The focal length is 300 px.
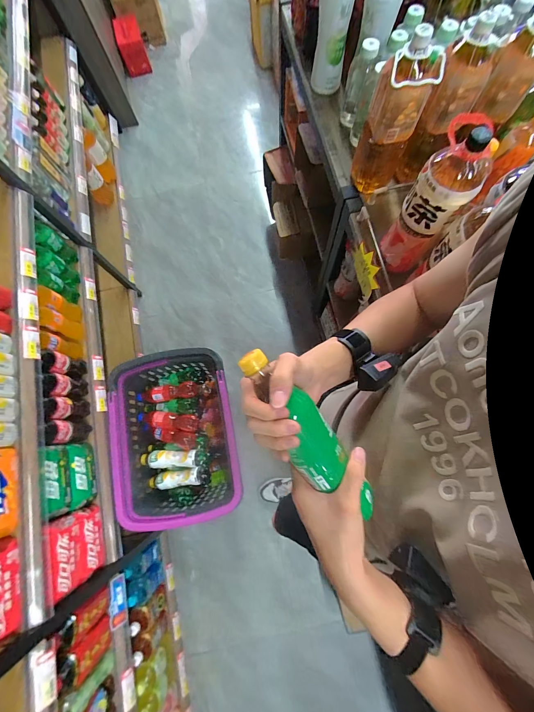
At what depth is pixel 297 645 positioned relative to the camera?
133.1 centimetres

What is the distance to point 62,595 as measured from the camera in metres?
0.732

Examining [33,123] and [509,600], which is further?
[33,123]

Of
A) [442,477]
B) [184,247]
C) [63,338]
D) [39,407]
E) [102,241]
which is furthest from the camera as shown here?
[184,247]

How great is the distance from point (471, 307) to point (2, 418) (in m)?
0.936

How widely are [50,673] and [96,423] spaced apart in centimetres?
61.4

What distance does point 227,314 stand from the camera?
168.0 cm

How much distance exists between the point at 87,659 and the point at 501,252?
1228mm

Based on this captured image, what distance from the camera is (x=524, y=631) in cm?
22.8

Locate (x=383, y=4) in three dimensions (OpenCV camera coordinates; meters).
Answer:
(0.294, -0.886, 0.746)

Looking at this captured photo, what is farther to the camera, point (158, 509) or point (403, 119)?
point (158, 509)

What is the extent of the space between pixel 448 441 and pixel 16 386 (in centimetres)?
93.6

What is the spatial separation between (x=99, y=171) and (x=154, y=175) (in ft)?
1.111

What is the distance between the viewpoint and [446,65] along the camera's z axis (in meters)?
0.558

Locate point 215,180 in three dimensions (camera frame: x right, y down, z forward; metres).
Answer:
(-0.333, -1.138, 1.917)

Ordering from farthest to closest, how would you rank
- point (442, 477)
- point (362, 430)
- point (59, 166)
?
point (59, 166)
point (362, 430)
point (442, 477)

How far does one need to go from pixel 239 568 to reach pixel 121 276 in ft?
4.964

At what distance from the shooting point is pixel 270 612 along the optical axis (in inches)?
53.14

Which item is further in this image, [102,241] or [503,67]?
[102,241]

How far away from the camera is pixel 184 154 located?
6.177 ft

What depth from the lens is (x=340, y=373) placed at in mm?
405

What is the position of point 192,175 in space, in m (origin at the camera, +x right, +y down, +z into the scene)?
(-0.477, -1.154, 1.886)

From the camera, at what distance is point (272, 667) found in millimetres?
1326
